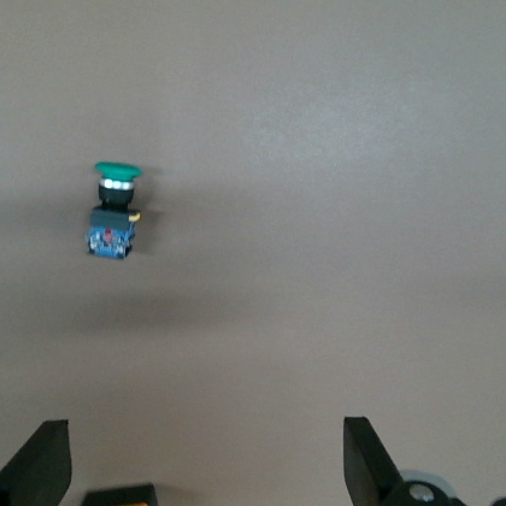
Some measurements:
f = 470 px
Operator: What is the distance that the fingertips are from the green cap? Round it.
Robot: ~0.27 m
